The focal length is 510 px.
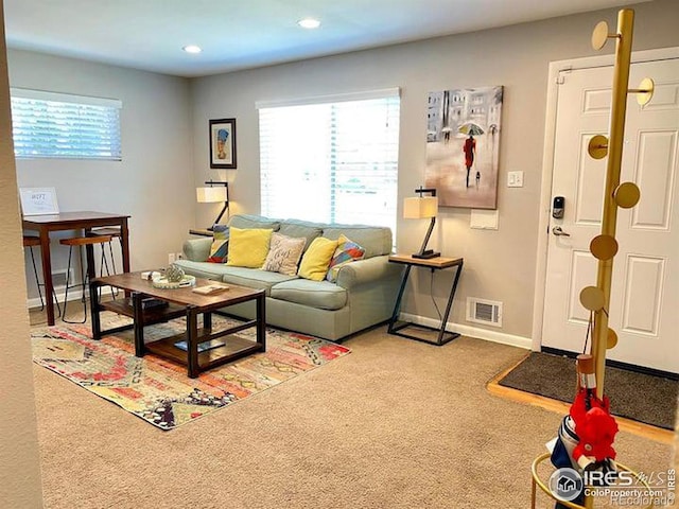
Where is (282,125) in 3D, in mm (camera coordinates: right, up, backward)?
(-591, 1342, -5312)

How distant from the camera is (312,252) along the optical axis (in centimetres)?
439

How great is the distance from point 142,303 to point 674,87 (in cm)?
383

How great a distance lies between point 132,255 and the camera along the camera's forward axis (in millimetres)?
5746

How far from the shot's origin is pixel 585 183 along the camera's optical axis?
3.54 m

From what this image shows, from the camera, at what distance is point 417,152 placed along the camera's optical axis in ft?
14.2

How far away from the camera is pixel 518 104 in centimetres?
379

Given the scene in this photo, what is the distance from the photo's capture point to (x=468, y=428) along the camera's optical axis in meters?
2.66

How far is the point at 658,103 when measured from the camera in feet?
10.5

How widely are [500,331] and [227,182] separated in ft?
11.4

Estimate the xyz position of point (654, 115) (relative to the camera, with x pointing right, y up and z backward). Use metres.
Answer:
(1.99, 0.88, -3.23)

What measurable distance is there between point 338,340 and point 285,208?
1950 mm

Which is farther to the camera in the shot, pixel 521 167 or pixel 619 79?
pixel 521 167

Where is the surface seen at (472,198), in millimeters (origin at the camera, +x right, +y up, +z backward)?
(1055, 441, -4043)

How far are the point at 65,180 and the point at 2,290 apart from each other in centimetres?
452

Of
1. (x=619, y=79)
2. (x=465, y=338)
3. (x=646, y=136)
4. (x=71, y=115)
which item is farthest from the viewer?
(x=71, y=115)

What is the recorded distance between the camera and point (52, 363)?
11.4 ft

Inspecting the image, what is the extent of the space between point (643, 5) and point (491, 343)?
2.52 metres

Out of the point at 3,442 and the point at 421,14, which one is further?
the point at 421,14

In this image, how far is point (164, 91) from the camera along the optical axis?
5.87m

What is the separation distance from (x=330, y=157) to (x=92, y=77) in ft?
8.45

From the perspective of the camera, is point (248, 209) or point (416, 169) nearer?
point (416, 169)

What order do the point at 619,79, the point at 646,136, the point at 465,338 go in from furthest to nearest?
the point at 465,338 > the point at 646,136 > the point at 619,79
